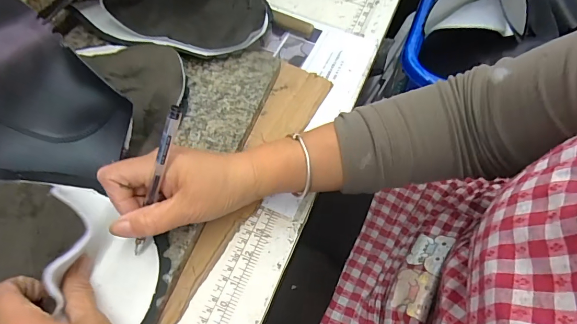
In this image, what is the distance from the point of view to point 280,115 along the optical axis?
44.7cm

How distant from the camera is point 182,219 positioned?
0.964 ft

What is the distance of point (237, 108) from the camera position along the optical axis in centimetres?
42.1

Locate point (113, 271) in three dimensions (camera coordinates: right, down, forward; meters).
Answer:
(-0.148, 0.093, 0.314)

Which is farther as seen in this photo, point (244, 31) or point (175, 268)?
point (244, 31)

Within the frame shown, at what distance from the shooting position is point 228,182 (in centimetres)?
31.2

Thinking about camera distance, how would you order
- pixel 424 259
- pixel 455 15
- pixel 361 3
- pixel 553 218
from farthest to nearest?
pixel 455 15
pixel 361 3
pixel 424 259
pixel 553 218

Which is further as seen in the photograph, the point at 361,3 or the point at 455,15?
the point at 455,15

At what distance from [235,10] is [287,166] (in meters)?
0.28

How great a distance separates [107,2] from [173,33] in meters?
0.08

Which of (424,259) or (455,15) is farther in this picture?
(455,15)

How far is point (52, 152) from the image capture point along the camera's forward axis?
319 millimetres

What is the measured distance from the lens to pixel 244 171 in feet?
1.04

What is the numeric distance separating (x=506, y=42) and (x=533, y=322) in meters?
0.68

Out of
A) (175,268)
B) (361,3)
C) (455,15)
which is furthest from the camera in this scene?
(455,15)

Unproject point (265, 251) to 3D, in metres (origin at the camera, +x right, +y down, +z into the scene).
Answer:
(-0.023, 0.087, 0.364)

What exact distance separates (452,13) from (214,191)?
591 mm

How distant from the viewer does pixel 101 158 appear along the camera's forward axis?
1.086 feet

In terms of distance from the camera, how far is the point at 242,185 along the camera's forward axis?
1.042ft

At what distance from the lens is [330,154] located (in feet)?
1.09

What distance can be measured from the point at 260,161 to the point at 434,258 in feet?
0.70

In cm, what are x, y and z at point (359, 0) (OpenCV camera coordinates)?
(11.0, -25.1, 57.7)

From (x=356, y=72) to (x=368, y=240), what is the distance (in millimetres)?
221
